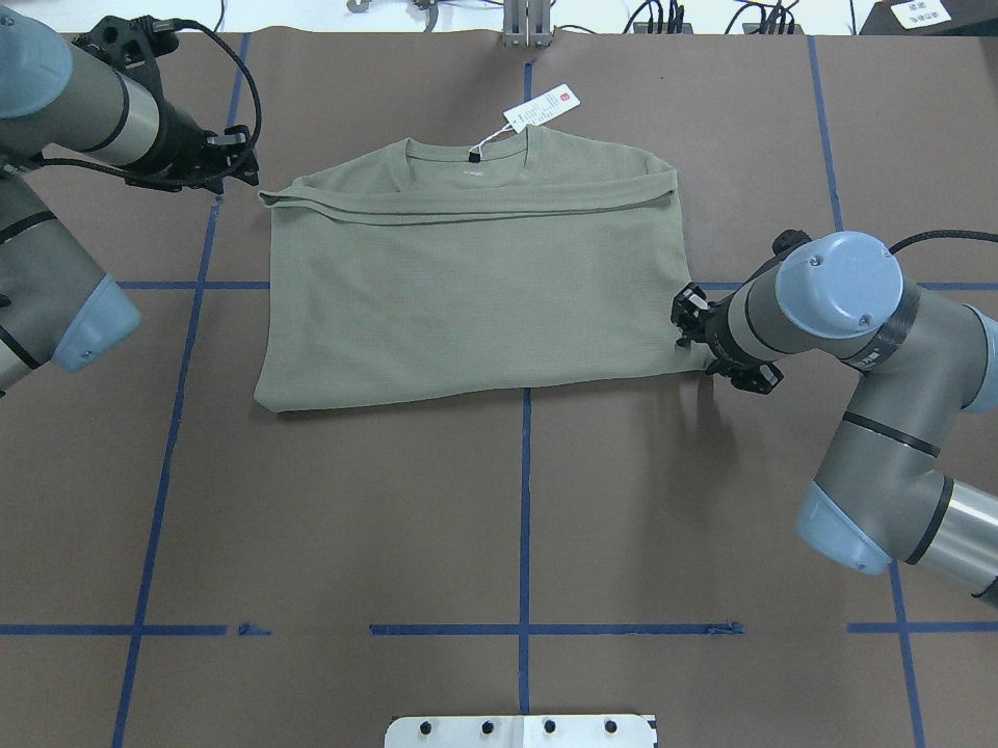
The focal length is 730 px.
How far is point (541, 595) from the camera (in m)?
0.767
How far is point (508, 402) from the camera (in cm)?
84.6
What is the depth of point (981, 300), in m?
0.898
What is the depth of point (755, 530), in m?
0.795
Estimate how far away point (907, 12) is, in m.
1.101
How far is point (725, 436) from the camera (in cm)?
83.2
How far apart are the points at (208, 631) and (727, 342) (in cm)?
60.2
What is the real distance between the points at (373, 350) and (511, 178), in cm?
29.3
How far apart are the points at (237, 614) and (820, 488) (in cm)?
59.2
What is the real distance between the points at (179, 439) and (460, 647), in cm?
39.4
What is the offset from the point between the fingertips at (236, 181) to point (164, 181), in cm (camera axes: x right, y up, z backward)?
-1.0, -3.6, 13.5
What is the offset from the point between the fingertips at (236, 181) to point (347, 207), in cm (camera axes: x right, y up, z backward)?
9.5, -0.4, -10.8
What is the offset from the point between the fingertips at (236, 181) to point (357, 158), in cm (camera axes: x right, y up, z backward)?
9.7, 6.9, -14.7
